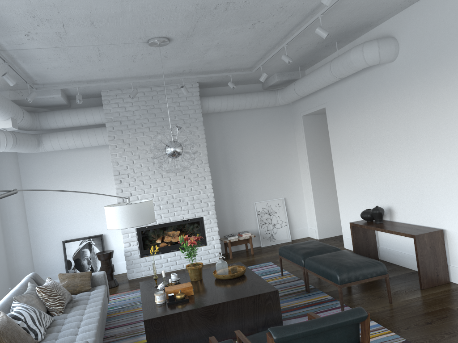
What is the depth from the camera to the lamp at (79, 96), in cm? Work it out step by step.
Opposite edges: (77, 87), (78, 104)
True size across the line of sight ~ 24.9 cm
Size in the image = sqrt((78 - 77)**2 + (104 - 87)**2) = 17 px
Focal length ~ 400 px
Depth = focal length * true size / size in the image = 400 * 24.9 / 17 = 585.9 cm
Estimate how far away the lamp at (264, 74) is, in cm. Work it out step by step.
Opposite edges: (262, 66), (260, 81)
True size across the line of sight ~ 23.6 cm
Size in the image = sqrt((262 - 260)**2 + (81 - 66)**2) = 15 px
Depth = focal length * true size / size in the image = 400 * 23.6 / 15 = 629.3 cm
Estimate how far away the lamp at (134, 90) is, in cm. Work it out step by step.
Opposite edges: (132, 83), (130, 97)
True size across the line of sight ~ 22.7 cm
Size in the image = sqrt((132 - 130)**2 + (97 - 83)**2) = 14 px
Depth = focal length * true size / size in the image = 400 * 22.7 / 14 = 648.6 cm
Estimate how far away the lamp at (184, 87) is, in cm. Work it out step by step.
Opposite edges: (182, 79), (188, 94)
True size across the line of sight ~ 24.8 cm
Size in the image = sqrt((188 - 182)**2 + (94 - 79)**2) = 16 px
Depth = focal length * true size / size in the image = 400 * 24.8 / 16 = 620.0 cm
